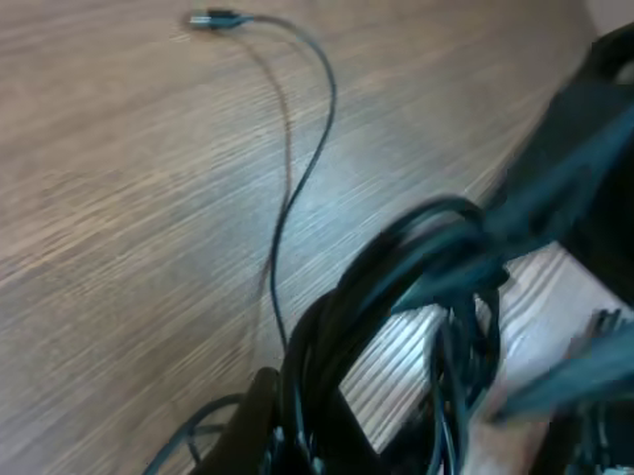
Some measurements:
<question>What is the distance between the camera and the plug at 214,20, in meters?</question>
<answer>0.281 m.</answer>
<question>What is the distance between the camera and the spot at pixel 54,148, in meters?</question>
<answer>0.211 m.</answer>
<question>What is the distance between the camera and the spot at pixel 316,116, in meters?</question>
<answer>0.317 m.</answer>
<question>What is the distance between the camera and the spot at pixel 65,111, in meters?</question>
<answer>0.218 m.</answer>
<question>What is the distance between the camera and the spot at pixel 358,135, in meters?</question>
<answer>0.338 m.</answer>
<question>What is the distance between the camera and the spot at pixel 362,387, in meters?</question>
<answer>0.291 m.</answer>
